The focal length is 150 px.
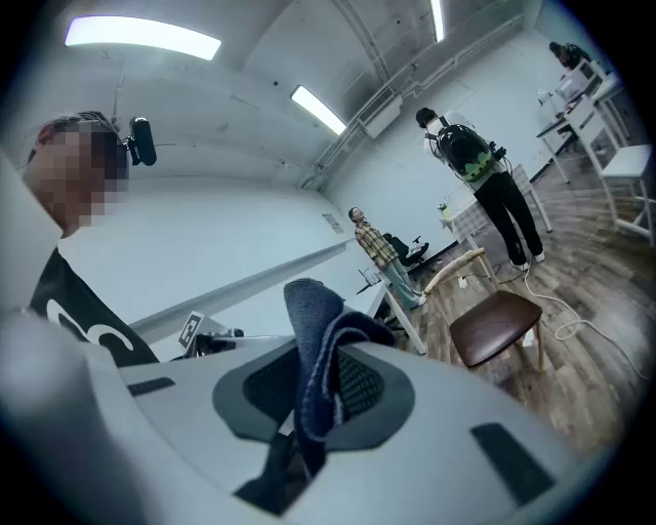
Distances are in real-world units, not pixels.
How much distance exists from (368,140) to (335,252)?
265.6 cm

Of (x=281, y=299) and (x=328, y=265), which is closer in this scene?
(x=281, y=299)

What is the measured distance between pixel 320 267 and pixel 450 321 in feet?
5.812

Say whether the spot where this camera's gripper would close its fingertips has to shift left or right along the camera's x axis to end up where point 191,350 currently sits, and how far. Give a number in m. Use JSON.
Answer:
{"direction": "left", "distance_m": 0.186}

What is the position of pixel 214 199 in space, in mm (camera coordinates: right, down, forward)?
(-1276, -765, 1572)

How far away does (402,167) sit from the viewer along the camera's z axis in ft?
8.874

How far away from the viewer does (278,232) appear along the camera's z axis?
1.989m

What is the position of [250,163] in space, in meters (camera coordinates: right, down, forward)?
(-1.067, -1.508, 1.995)

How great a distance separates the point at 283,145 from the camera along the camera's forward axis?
217.8 centimetres

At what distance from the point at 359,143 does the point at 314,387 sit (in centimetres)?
410.4

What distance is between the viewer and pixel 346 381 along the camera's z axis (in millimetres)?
78

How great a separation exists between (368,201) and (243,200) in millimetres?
2623

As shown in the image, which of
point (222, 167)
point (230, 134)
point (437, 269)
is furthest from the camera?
point (437, 269)

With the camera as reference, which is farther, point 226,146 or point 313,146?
point 313,146

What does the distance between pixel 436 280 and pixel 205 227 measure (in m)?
1.920

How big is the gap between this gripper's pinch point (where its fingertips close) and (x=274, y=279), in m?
1.683

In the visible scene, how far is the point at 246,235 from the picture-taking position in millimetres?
1623

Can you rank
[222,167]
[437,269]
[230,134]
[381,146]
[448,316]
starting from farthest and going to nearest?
[381,146] > [437,269] > [222,167] > [230,134] > [448,316]

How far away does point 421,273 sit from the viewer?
273.4 cm

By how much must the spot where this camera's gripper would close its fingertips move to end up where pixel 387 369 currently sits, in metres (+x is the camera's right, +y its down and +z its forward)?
(0.037, -0.005, -0.048)

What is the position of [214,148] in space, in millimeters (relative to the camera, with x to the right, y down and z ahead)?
(-1330, -1439, 1445)

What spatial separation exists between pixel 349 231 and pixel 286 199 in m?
1.615

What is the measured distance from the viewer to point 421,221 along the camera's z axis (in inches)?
111.27

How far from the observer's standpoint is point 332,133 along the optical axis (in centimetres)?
252.8

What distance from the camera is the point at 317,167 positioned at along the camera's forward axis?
2.977 m

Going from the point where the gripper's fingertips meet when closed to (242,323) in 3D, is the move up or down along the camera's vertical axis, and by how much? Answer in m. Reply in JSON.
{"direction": "down", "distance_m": 0.479}
